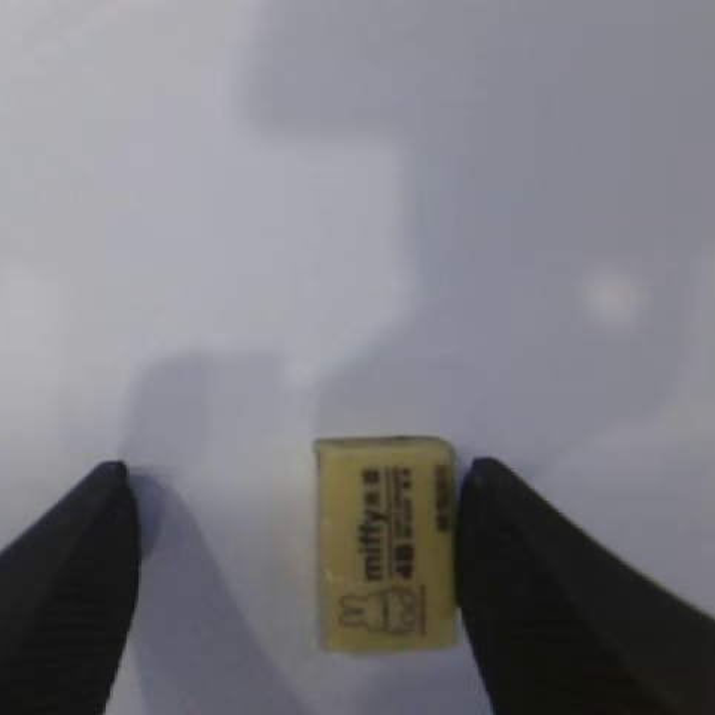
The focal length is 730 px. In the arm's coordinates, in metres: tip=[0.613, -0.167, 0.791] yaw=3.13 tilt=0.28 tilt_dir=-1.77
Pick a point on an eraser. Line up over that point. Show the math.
Eraser: pixel (386, 541)
Where the gripper would land: (291, 473)
Gap right in the image ≈ 0.014 m
Gap up in the image ≈ -0.006 m
Image right, in the arm's axes = (cos(yaw), sin(yaw)) = (cos(3.13), sin(3.13)) = (-1.000, 0.012)
Image up, in the arm's axes = (-sin(yaw), cos(yaw)) = (-0.012, -1.000)
Move = gap right · image right + gap up · image up = 0.014 · (-1.000, 0.012) + (-0.006) · (-0.012, -1.000) = (-0.014, 0.006) m
Goal = tip + move = (0.613, -0.167) + (-0.014, 0.006) = (0.599, -0.161) m
Distance to move = √((-0.014)² + 0.006²) = 0.015 m
Lined up before the move (within 0.02 m)? 0.015 < 0.02, so yes
